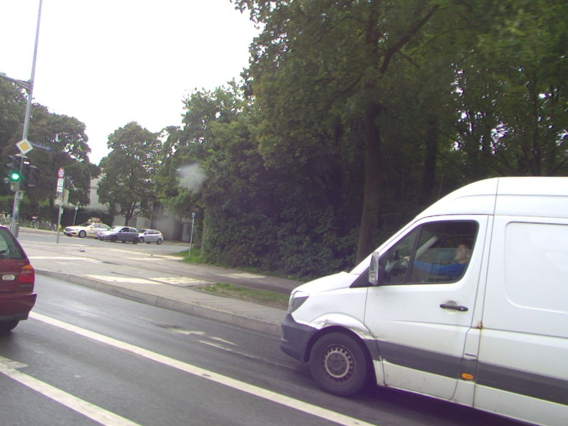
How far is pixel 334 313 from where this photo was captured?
5.09 metres

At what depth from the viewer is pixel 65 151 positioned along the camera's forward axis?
4609 cm

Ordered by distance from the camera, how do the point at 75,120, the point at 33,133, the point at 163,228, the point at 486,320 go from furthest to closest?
the point at 163,228, the point at 75,120, the point at 33,133, the point at 486,320

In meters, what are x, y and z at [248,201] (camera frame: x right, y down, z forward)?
(-1.76, -0.53, 21.39)

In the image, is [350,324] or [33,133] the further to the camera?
[33,133]

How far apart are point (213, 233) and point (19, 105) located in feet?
130

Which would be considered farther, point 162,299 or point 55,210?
point 55,210

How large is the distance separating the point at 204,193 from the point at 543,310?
644 inches

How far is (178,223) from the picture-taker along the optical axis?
59.5 metres

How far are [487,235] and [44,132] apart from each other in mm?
47963

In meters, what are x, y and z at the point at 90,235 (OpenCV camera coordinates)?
(-16.98, 1.92, 37.69)

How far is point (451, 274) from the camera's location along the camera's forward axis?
4797mm

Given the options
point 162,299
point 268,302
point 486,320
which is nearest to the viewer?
point 486,320

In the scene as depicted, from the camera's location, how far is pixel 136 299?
9.60 m

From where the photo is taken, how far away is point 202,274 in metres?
16.0

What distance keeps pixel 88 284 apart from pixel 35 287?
19.4ft

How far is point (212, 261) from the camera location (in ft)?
64.3

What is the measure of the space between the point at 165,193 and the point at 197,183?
9209 millimetres

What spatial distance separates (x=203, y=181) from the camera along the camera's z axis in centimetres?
1922

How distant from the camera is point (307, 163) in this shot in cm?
1662

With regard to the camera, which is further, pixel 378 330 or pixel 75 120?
pixel 75 120

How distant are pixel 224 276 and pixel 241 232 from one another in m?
3.13

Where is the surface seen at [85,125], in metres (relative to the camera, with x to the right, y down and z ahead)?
(-22.74, -9.57, 49.97)
